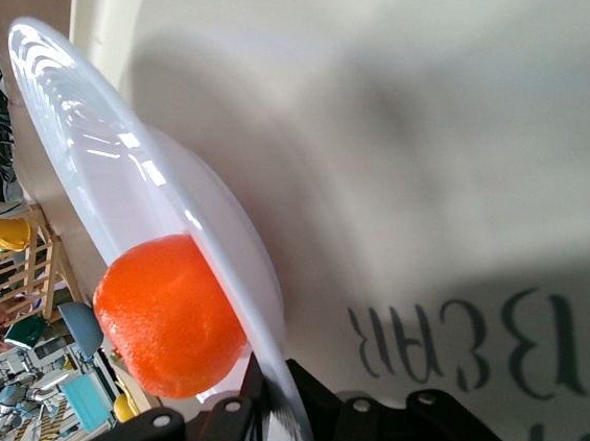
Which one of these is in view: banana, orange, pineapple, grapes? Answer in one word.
Orange
Roughly how far is the point at (440, 129) from the orange at (168, 317) in the actual scene? No need to be exact.
approximately 12 cm
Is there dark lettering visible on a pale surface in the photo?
Yes, there is dark lettering on the pale surface.
what is distance of the point at (440, 129) to the camera
No need to be exact.
approximately 9 cm
Quick sanity check: the orange at (168, 317) more than 38 cm out from the camera? Answer yes or no.
no
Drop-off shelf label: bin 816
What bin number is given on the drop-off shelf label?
Bin 816
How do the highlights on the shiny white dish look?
Bright and glossy
